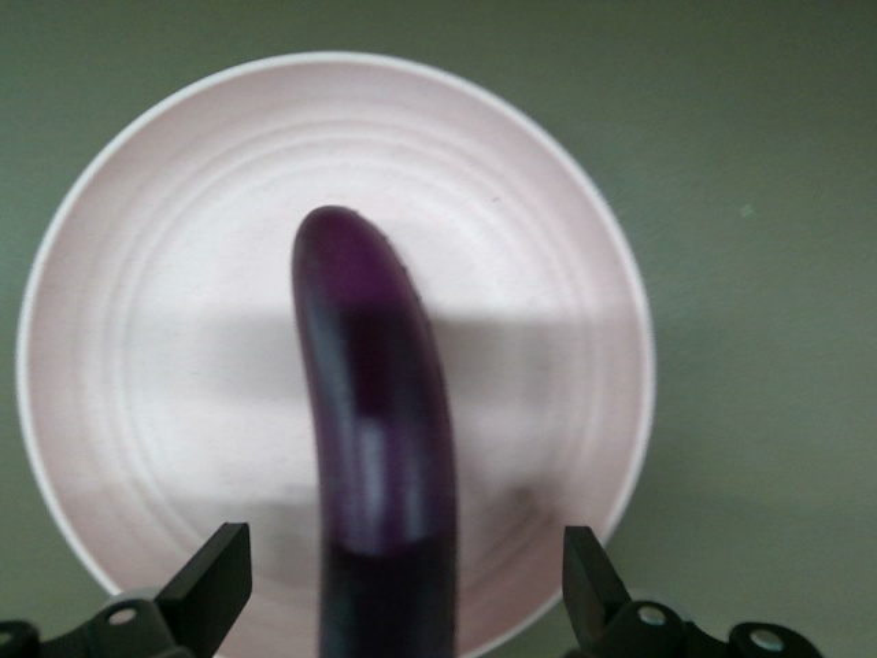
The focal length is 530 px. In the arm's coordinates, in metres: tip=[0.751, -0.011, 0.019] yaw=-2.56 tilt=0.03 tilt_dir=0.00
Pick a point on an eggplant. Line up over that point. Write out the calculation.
Eggplant: pixel (369, 437)
Where the gripper would land: (409, 535)
Error right in the picture ≈ -0.009 m
Error up in the picture ≈ 0.034 m
Picture right, in the arm's axes = (cos(yaw), sin(yaw)) = (cos(-2.56), sin(-2.56)) = (-0.836, -0.549)
Picture up, in the arm's axes = (-sin(yaw), cos(yaw)) = (0.549, -0.836)
Move = error right · picture right + error up · picture up = -0.009 · (-0.836, -0.549) + 0.034 · (0.549, -0.836) = (0.026, -0.023) m
New position = tip + move = (0.751, -0.011) + (0.026, -0.023) = (0.777, -0.034) m
Distance to move = √(0.026² + (-0.023)²) = 0.035 m
Lined up to begin with (within 0.02 m)? 0.035 ≥ 0.02, so no
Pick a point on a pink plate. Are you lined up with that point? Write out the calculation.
Pink plate: pixel (548, 274)
Where the gripper would land: (409, 535)
Error right in the picture ≈ 0.047 m
Error up in the picture ≈ 0.079 m
Picture right, in the arm's axes = (cos(yaw), sin(yaw)) = (cos(-2.56), sin(-2.56)) = (-0.836, -0.549)
Picture up, in the arm's axes = (-sin(yaw), cos(yaw)) = (0.549, -0.836)
Move = error right · picture right + error up · picture up = 0.047 · (-0.836, -0.549) + 0.079 · (0.549, -0.836) = (0.004, -0.092) m
New position = tip + move = (0.751, -0.011) + (0.004, -0.092) = (0.755, -0.103) m
Distance to move = √(0.004² + (-0.092)²) = 0.092 m
Lined up (within 0.02 m)? 0.092 ≥ 0.02, so no
